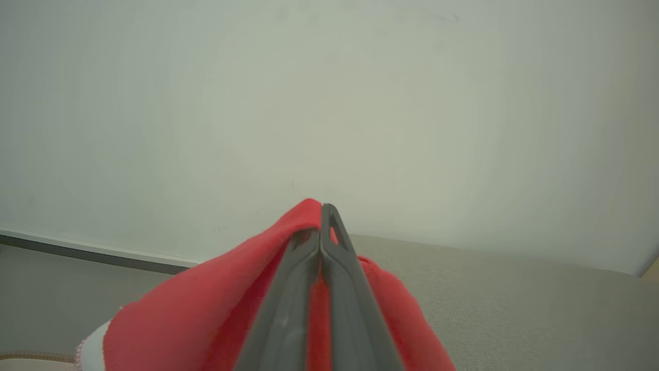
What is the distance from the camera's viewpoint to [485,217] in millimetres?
696

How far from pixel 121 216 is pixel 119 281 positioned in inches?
7.56

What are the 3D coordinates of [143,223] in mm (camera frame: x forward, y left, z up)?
(733, 560, -53)

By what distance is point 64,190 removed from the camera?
696mm

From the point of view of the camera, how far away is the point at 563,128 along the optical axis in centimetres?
59.1

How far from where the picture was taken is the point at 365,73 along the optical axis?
0.562m

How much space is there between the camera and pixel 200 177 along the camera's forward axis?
67.4 centimetres

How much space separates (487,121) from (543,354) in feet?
1.617

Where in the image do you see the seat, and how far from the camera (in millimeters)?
[515, 293], 467 millimeters

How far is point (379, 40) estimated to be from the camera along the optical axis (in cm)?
53.3

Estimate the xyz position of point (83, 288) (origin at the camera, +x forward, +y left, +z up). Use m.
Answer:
(0.659, 0.690, -0.230)

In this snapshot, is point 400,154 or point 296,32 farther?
point 400,154

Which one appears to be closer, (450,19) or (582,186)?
(450,19)

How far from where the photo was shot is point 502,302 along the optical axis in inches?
17.27

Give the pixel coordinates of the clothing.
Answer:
(206, 320)

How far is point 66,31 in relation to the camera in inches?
21.05

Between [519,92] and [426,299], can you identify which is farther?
[519,92]

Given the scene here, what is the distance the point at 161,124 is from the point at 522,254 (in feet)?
3.535

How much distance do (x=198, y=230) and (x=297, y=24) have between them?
0.602m
